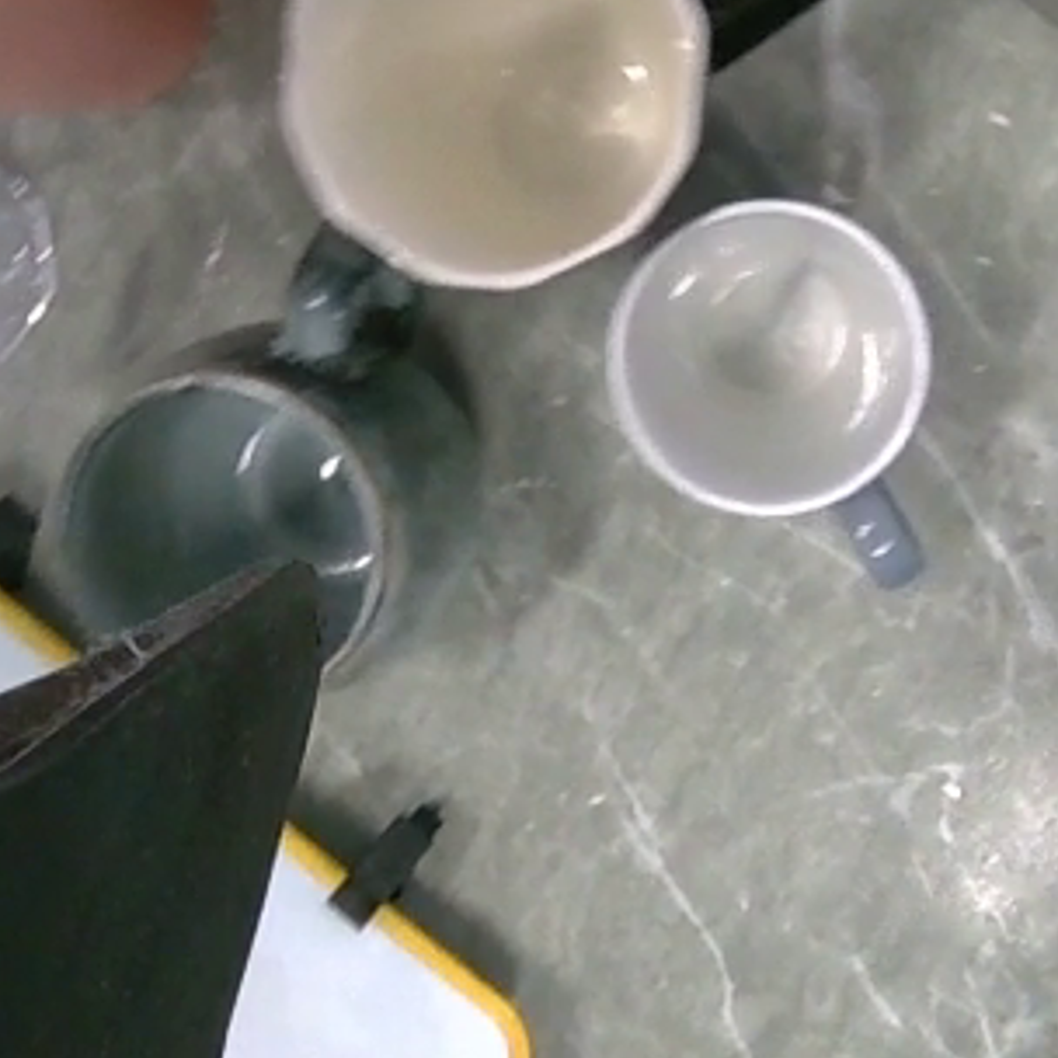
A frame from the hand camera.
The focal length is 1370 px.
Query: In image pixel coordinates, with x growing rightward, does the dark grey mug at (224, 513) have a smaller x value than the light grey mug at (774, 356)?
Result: Yes.
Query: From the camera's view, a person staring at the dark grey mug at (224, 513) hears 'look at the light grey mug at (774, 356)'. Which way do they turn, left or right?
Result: Right.
